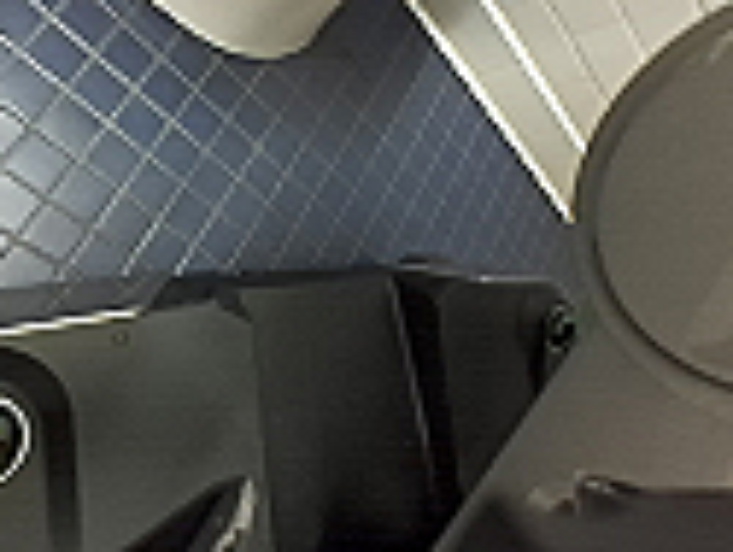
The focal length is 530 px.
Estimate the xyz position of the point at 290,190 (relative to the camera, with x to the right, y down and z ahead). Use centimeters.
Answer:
(-10.4, -11.5, 70.7)

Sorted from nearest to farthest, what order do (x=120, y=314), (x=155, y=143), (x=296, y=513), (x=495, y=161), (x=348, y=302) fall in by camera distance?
(x=120, y=314), (x=296, y=513), (x=348, y=302), (x=155, y=143), (x=495, y=161)

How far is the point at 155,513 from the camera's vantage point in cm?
31.5

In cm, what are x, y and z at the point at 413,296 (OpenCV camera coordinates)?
(4.5, 2.0, 51.7)

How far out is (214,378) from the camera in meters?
0.36

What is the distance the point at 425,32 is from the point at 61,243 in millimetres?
658

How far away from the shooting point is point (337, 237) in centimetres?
75.6

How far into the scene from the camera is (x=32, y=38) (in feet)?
1.73

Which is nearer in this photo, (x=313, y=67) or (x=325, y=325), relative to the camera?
(x=325, y=325)

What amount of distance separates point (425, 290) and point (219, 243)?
275 mm

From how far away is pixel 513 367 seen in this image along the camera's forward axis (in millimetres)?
554

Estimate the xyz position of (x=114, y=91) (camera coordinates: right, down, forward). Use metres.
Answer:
(-0.285, -0.209, 0.572)

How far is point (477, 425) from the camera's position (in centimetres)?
51.0

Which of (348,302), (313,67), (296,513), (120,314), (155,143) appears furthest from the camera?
(313,67)

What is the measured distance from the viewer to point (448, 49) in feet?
3.00

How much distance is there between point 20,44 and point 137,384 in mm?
427

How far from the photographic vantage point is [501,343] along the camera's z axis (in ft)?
1.79

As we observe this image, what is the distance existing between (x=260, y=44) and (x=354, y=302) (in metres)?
0.36

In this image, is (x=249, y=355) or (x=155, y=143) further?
(x=155, y=143)

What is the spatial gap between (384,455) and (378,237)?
1.314ft

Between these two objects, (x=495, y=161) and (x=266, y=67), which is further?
(x=495, y=161)

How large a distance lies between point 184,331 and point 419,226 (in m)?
0.57

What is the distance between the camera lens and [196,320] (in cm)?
35.5
